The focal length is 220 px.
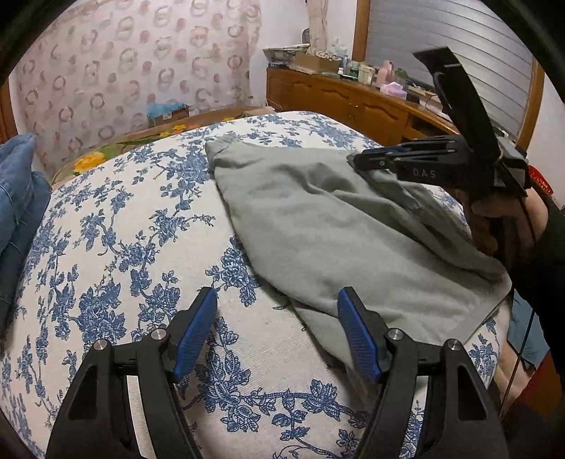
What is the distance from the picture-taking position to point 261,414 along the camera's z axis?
0.084 meters

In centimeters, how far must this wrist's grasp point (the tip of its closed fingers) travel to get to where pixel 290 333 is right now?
2.6

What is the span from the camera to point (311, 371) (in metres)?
0.101

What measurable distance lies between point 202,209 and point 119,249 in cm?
8.1

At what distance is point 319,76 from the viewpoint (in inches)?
49.26

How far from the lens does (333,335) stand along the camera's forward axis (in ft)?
0.348

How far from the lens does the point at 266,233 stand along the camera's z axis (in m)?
0.148

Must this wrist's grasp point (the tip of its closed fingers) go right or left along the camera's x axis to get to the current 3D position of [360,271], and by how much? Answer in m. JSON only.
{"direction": "right", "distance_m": 0.053}

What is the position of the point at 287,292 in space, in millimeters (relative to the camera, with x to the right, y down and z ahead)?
(6, 32, 126)

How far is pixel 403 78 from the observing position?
971 millimetres

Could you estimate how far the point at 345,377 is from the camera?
9.8 cm

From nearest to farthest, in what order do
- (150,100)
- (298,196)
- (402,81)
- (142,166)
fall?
(298,196), (142,166), (402,81), (150,100)

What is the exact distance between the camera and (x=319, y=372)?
10.0 cm

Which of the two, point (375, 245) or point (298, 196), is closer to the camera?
point (375, 245)

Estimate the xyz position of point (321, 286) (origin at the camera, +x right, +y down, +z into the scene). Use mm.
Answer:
(26, 28, 124)

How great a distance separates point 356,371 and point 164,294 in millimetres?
122

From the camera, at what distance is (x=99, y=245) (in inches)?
5.77

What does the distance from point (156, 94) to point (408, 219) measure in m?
1.961

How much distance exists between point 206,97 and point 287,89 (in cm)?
70.2

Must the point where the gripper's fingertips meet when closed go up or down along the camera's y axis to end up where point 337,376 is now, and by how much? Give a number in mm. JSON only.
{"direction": "down", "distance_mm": 41}

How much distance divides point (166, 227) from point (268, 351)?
0.125 m

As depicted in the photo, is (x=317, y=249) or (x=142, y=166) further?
(x=142, y=166)

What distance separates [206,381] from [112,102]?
200.7 cm

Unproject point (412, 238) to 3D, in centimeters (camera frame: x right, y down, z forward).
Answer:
(11.2, 0.0, 15.6)

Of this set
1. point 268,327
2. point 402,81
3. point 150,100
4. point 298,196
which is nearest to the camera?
point 268,327

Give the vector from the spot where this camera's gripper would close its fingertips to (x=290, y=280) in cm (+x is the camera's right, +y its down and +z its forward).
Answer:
(0.8, -1.0, -0.2)

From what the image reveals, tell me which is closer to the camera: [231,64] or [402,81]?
[402,81]
